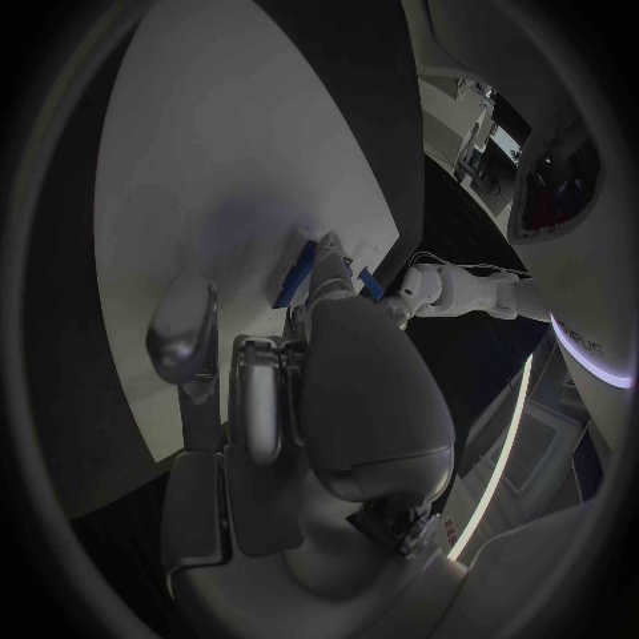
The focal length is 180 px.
**Question:** what depth is the surface at (221, 185) at
(in centimeters)
**Answer:** 6.8

**Question:** As seen in the photo, which lies farther from the camera: the surface at (424, 280) or the surface at (358, 197)?
**Answer:** surface at (424, 280)

**Question:** How far is the surface at (412, 229) from me, looking through this camera, in centimeters?
**Answer:** 37.9

**Question:** The surface at (337, 221) and the surface at (241, 157): which one is nearer to the camera?
**Answer:** surface at (241, 157)

**Question:** Estimate the camera's range to the surface at (163, 252). (in centimeters)
**Answer:** 6.4

**Question:** how far the surface at (358, 197) from the surface at (337, 221)
(in centimeters)
**Answer:** 2.9

